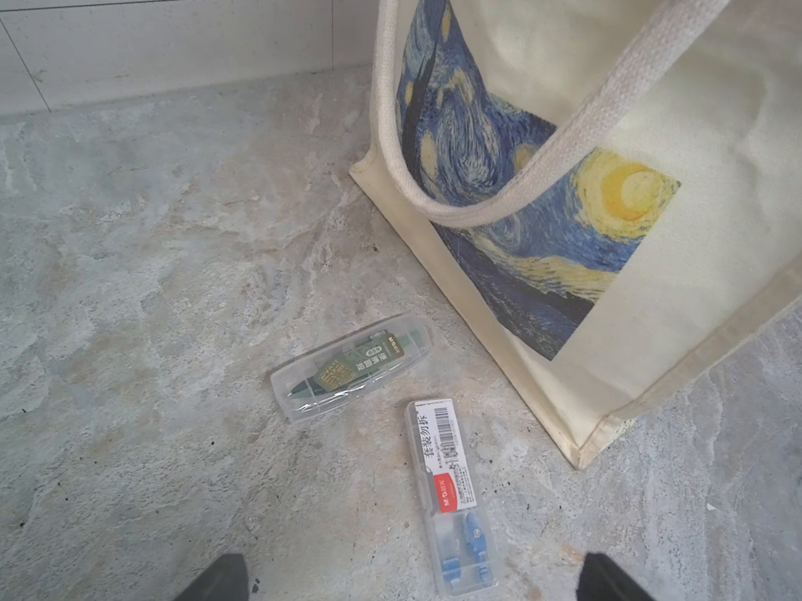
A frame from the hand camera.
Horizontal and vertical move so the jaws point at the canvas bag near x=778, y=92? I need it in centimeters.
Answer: right: 12.7, up: 9.2
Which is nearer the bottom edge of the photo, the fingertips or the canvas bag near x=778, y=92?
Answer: the fingertips
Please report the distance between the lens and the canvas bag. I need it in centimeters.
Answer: 14.7
